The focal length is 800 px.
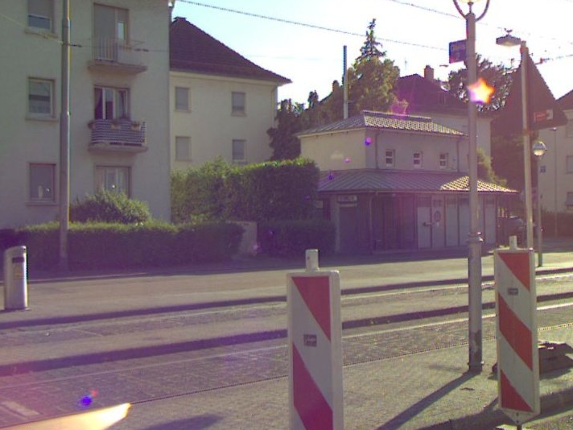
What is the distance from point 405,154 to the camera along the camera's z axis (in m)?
37.1

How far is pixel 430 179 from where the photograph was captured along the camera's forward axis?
3573cm

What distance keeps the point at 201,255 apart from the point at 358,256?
668 cm

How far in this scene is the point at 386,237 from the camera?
3350cm

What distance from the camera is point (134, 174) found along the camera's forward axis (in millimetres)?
30257

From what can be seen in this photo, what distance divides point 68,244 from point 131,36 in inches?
381

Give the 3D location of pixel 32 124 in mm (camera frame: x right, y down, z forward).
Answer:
(-8782, -3028, 27586)

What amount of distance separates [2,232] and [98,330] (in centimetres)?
1476

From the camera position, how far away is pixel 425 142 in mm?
38104

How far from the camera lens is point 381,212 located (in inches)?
1416

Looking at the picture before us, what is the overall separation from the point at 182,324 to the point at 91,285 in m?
8.36

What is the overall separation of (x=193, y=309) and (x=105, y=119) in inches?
636

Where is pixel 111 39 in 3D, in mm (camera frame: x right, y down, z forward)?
(-6521, -6259, 29628)

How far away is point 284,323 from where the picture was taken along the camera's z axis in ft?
35.6

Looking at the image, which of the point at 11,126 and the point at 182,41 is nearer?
the point at 11,126

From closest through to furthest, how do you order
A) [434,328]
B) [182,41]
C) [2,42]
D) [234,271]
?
[434,328], [234,271], [2,42], [182,41]

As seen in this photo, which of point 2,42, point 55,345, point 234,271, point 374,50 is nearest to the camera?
point 55,345

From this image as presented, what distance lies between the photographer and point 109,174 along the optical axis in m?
29.8

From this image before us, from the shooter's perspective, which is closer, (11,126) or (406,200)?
(11,126)

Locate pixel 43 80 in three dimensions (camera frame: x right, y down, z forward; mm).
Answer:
(-8553, -4570, 28105)

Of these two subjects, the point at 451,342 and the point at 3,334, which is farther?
the point at 3,334

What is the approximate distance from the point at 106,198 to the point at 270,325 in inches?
655

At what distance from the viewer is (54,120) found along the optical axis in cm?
2807
